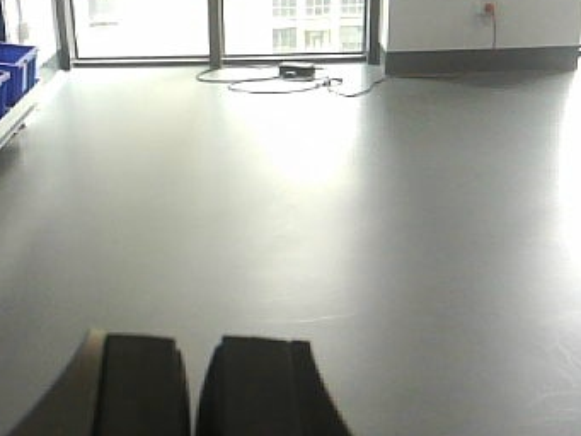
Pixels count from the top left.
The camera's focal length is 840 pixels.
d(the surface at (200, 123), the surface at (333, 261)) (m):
1.41
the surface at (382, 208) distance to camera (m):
2.70
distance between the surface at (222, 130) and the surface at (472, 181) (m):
1.07
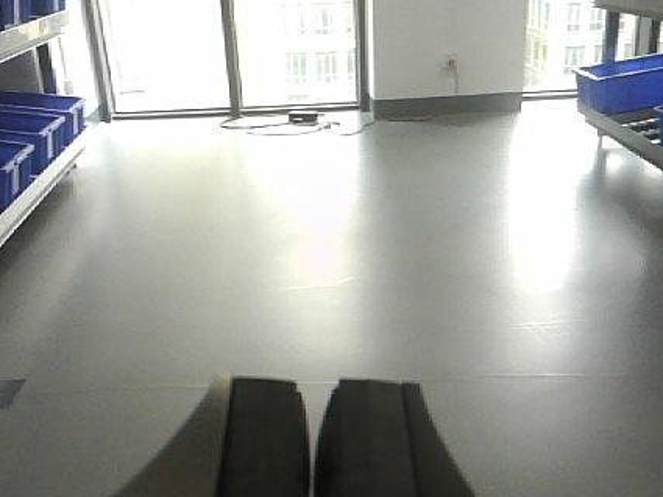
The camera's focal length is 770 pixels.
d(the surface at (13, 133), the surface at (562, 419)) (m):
2.24
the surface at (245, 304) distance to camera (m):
2.32
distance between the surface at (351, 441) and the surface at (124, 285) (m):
2.45
